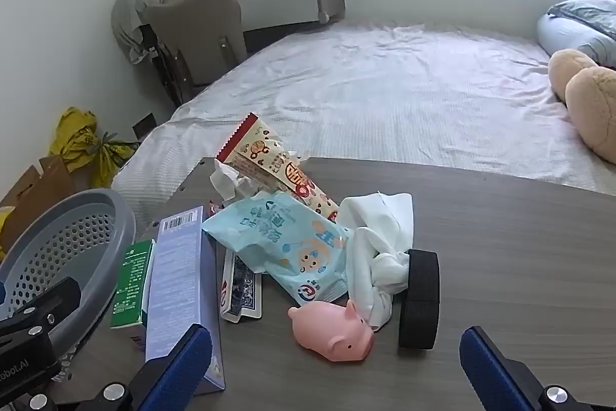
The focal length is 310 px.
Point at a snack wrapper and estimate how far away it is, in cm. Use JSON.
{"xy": [255, 152], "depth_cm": 22.4}
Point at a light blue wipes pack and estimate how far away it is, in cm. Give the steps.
Location: (275, 234)
Opposite edges: (264, 272), (309, 208)
Span in the image = √((309 - 264)² + (272 - 208)²) = 78 px
Real span ≈ 5.3 cm
Depth = focal length × real span / span in the image = 310 × 5.3 / 78 = 21.1 cm
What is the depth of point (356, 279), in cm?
19.2
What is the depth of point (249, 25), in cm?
114.9
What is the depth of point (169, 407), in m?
0.069
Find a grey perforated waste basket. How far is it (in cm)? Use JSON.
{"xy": [82, 238], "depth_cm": 35.0}
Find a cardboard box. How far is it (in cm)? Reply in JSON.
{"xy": [129, 309], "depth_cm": 17.5}
